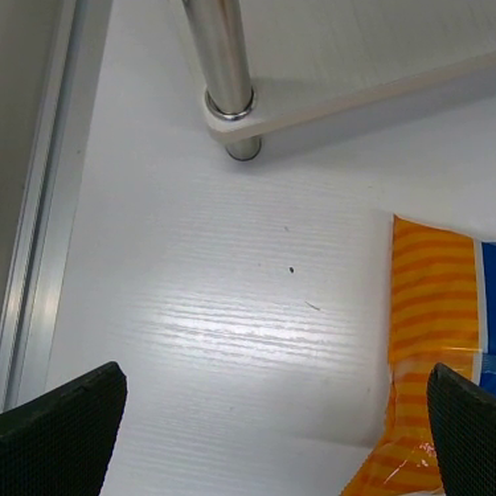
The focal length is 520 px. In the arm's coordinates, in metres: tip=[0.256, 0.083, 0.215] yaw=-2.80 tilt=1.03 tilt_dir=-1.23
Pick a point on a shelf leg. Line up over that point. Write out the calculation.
Shelf leg: at (212, 11)
Going straight down, the gripper lands at: (284, 382)
Gap right in the image ≈ -0.029 m
Gap up in the image ≈ 0.151 m
Image right, in the arm's axes = (cos(yaw), sin(yaw)) = (cos(-2.80), sin(-2.80)) = (-0.942, -0.335)
Image up, in the arm's axes = (-sin(yaw), cos(yaw)) = (0.335, -0.942)
Move = gap right · image right + gap up · image up = -0.029 · (-0.942, -0.335) + 0.151 · (0.335, -0.942) = (0.078, -0.133) m
Goal = tip + move = (0.256, 0.083) + (0.078, -0.133) = (0.334, -0.050) m
Distance to move = √(0.078² + (-0.133)²) = 0.154 m
Already lined up (within 0.02 m)? 0.154 ≥ 0.02, so no
